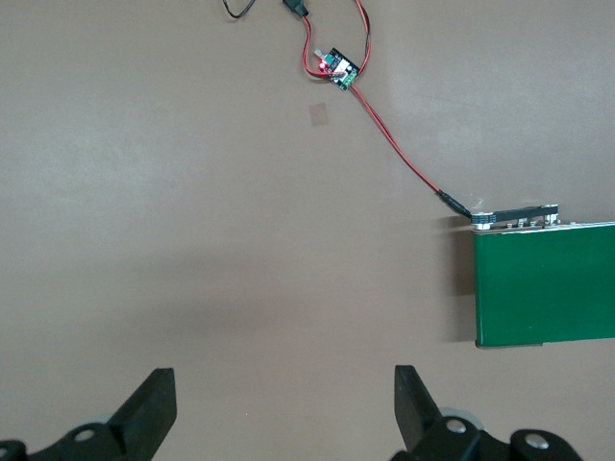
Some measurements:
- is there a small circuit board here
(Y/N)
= Y.
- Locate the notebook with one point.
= No notebook visible.
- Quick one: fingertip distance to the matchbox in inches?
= Not in this picture.
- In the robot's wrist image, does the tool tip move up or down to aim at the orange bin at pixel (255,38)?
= Orange bin not visible.
